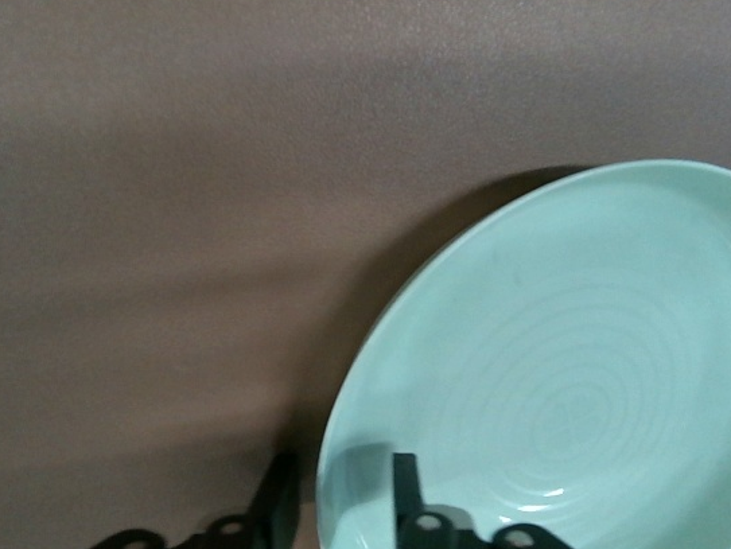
Input: What's the range from the camera to the plate at 575,377, in centimeters? Digits only.
Output: 17.3
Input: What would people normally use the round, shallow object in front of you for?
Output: It is normally used for serving or eating food.
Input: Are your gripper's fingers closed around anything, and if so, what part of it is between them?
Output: The rim of the pale green plate passes between my open fingers, but I can't tell whether they are touching it.
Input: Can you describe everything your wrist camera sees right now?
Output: A pale mint-green plate with faint concentric rings lies on a plain brownish-grey surface, partly cut off by the right and bottom edges of the view. It casts a dark shadow on its left side. Two black gripper fingers reach in from the bottom edge.
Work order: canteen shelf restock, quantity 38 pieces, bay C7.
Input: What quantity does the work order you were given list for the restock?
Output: 38 pieces
Input: I want to know how far pixel 233,328 is from the camera. Measure in centimeters. Digits only.
Output: 13.9
